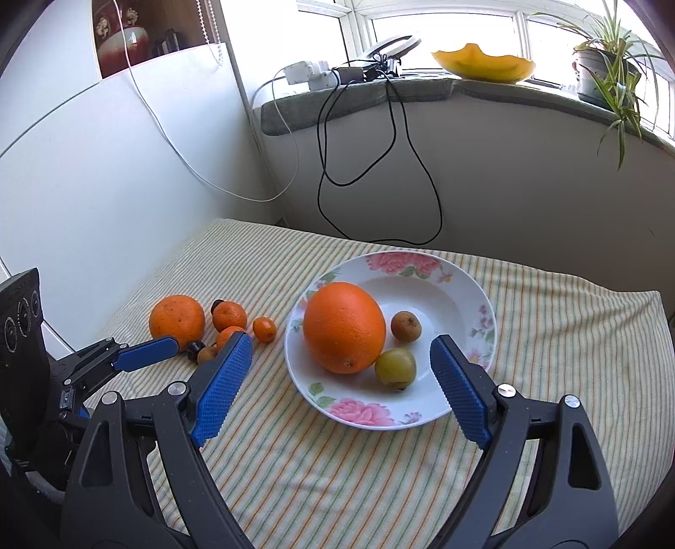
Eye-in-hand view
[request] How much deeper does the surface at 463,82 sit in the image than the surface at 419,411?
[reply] 13.8 cm
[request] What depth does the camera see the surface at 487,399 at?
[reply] 6.4 cm
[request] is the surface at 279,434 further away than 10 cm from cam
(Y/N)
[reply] Y
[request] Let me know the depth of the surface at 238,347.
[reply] 9.8 cm
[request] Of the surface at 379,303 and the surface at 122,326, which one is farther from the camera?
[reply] the surface at 122,326
